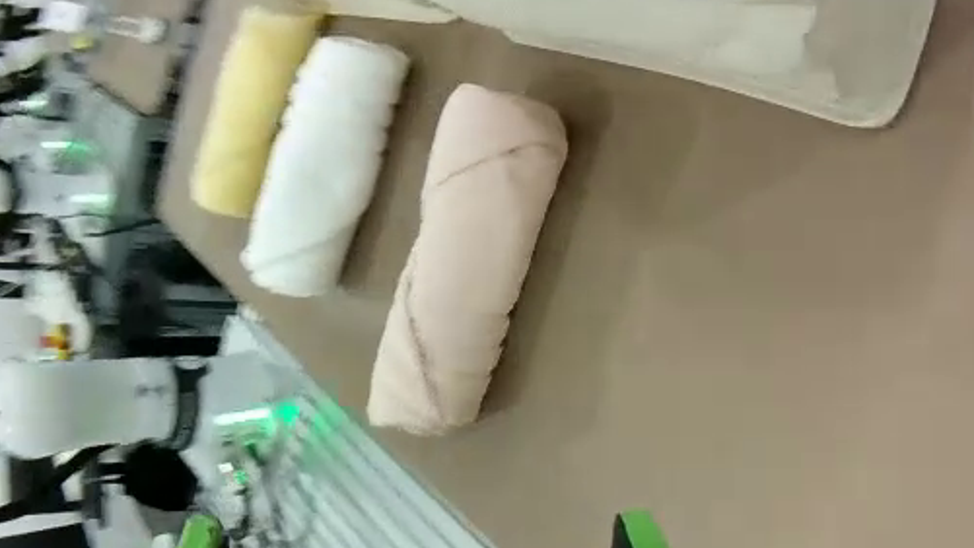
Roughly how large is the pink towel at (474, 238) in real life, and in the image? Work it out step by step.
Real size: about 20.9 cm
Edges: (422, 433), (514, 95)
Size in the image = sqrt((514 - 422)^2 + (433 - 95)^2) = 350 px
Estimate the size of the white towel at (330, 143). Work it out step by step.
Real size: about 20.8 cm
Edges: (286, 295), (360, 41)
Size in the image = sqrt((360 - 286)^2 + (295 - 41)^2) = 265 px
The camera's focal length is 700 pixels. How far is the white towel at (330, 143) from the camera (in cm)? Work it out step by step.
Distance = focal length * real size / size in the image = 700 * 20.8 / 265 = 54.9 cm
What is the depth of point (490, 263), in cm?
39.8
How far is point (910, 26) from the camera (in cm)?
24.2
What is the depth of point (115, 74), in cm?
196.2
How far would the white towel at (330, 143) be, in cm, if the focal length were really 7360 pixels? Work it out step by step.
Distance = focal length * real size / size in the image = 7360 * 20.8 / 265 = 577.7 cm
